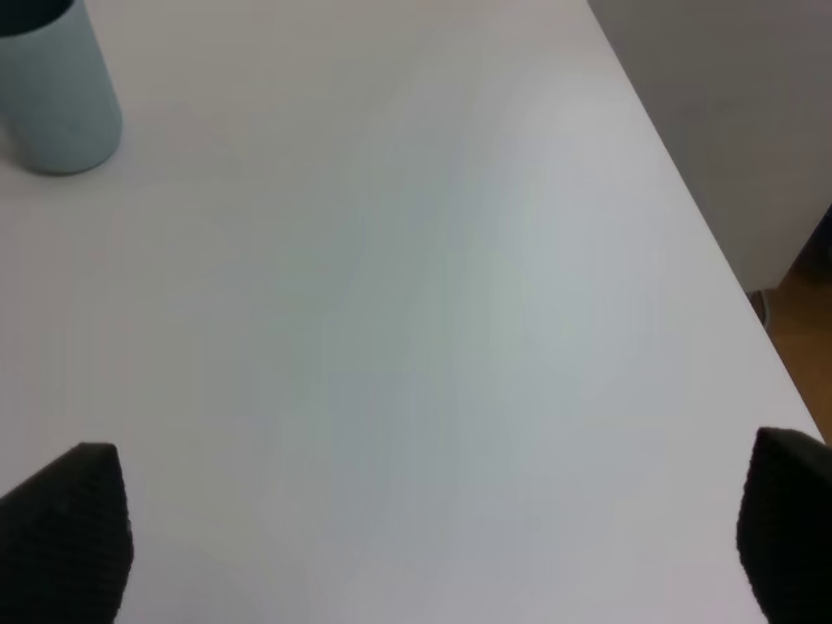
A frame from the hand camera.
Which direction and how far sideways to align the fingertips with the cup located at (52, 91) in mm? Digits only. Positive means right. -183
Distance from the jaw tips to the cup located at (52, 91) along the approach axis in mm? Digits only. 334
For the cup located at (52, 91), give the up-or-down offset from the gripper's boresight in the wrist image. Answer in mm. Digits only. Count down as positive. -19
